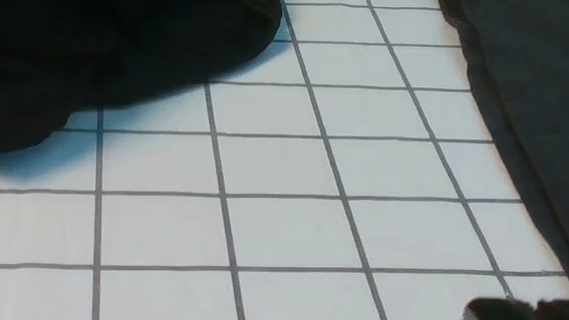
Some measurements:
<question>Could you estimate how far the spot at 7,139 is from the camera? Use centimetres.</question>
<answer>32.3 cm.</answer>
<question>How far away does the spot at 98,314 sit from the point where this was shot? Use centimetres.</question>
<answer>29.0 cm.</answer>
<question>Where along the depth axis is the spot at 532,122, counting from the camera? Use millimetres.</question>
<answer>410 mm.</answer>
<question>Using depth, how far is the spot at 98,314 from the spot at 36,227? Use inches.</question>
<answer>1.8 in.</answer>
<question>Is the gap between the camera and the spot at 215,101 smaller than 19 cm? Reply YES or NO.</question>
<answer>NO.</answer>
